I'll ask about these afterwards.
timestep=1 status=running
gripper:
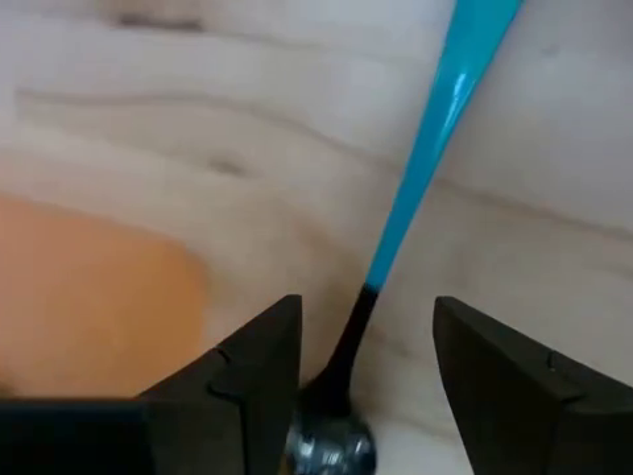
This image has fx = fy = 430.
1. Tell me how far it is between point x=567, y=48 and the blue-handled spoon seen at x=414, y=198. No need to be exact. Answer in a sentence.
It's about 5 centimetres.
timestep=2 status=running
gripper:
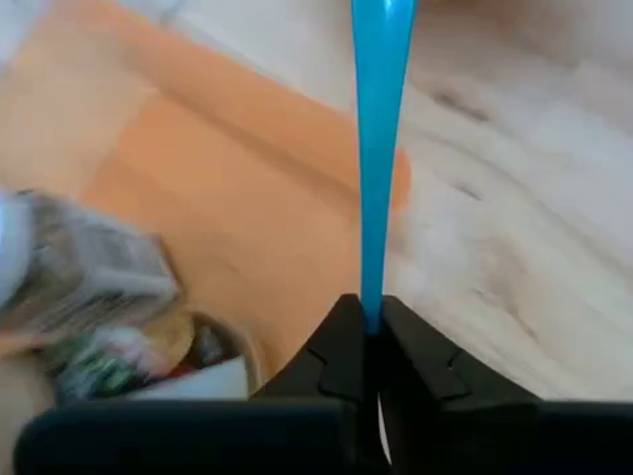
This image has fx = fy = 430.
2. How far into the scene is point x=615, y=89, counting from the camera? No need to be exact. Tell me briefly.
Roughly 20 centimetres.
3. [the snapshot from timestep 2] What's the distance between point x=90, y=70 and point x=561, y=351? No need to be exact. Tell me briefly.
Just about 30 centimetres.
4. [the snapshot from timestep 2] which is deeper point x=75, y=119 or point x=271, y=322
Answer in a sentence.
That's point x=75, y=119.
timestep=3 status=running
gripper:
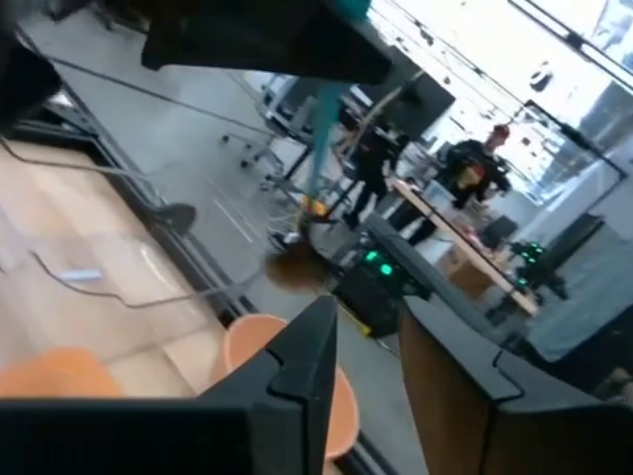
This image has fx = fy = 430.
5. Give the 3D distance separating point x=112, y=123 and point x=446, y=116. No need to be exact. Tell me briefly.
Best guess: 235 centimetres.
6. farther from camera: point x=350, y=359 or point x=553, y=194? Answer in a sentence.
Point x=553, y=194 is the more distant one.
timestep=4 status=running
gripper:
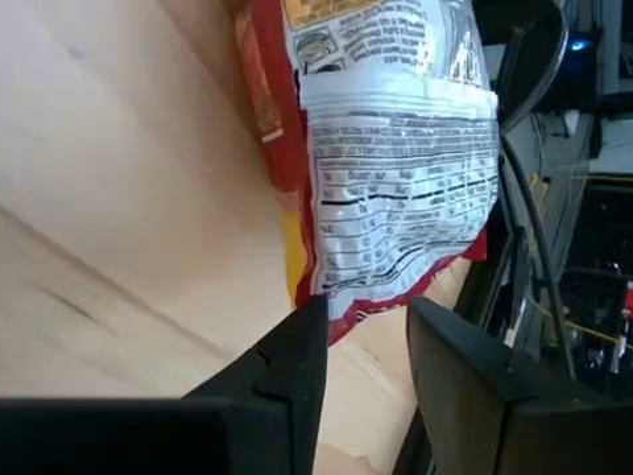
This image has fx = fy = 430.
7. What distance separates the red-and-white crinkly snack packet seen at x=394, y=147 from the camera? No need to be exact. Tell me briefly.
Close to 11 centimetres.
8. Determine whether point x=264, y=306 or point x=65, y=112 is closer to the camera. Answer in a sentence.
Point x=65, y=112 is closer to the camera.
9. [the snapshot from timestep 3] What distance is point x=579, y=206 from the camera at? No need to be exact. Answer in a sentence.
Point x=579, y=206 sits about 352 centimetres away.
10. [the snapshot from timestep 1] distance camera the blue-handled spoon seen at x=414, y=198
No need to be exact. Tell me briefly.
Depth: 11 centimetres.
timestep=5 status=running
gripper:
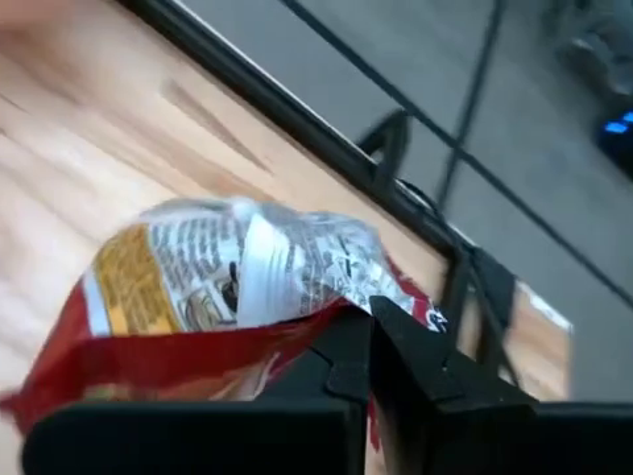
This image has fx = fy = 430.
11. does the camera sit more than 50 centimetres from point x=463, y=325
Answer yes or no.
No
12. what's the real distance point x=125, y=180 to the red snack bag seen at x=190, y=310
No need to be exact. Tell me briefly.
Estimated: 23 centimetres.
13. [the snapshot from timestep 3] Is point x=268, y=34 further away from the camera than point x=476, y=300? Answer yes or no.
No
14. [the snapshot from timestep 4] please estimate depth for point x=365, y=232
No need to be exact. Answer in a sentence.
It's about 11 centimetres away.
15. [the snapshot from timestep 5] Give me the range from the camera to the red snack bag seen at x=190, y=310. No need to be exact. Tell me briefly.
Looks like 10 centimetres.
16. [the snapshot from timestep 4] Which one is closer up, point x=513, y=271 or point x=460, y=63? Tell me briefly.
Going with point x=460, y=63.
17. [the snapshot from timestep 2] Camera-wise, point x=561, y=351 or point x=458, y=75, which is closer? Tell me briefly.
Should be point x=561, y=351.
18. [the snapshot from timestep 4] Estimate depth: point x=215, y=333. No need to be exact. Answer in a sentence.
Its depth is about 14 centimetres.
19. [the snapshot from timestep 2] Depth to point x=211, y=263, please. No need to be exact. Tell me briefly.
23 centimetres.
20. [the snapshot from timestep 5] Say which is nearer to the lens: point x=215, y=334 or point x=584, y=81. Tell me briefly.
Closer: point x=215, y=334
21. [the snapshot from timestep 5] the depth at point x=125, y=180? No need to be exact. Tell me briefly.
30 centimetres.
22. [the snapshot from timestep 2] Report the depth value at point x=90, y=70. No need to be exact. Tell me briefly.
Somewhere near 27 centimetres.
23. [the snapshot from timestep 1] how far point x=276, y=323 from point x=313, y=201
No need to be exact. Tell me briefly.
approx 4 centimetres
